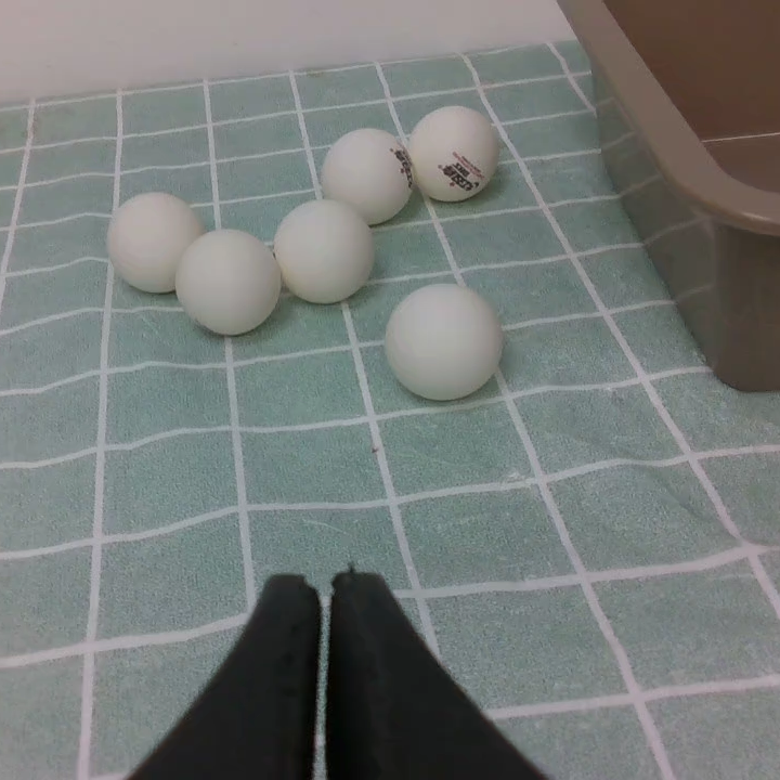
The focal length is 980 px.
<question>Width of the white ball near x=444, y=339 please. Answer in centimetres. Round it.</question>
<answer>4</answer>
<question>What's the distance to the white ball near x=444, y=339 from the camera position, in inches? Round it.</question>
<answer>13</answer>
